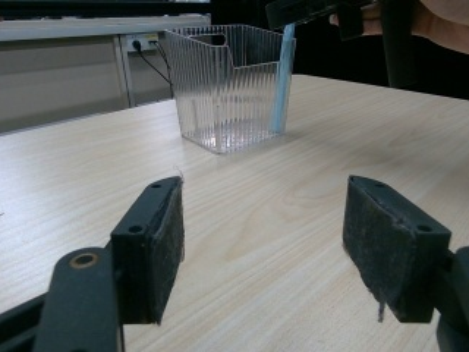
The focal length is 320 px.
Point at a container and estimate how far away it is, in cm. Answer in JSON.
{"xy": [229, 77], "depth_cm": 28.9}
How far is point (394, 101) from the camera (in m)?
0.491
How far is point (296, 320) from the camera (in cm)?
15.4
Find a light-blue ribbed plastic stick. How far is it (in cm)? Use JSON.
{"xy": [285, 65], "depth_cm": 32.4}
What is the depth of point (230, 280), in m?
0.176
